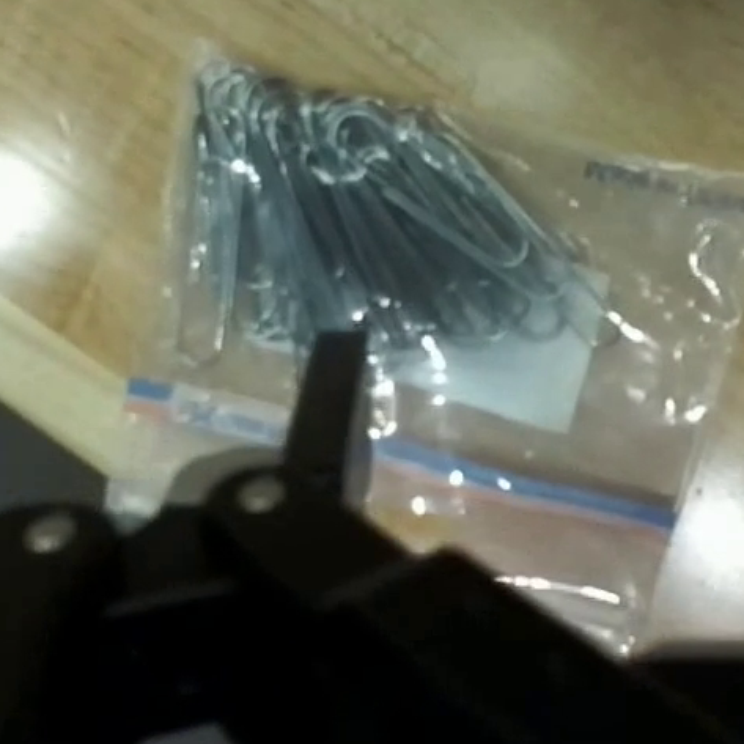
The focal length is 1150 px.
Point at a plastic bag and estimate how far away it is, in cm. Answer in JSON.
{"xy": [534, 263], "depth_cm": 20.3}
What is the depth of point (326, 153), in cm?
20.3
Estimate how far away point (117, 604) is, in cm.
10.5
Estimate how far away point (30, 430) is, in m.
0.23
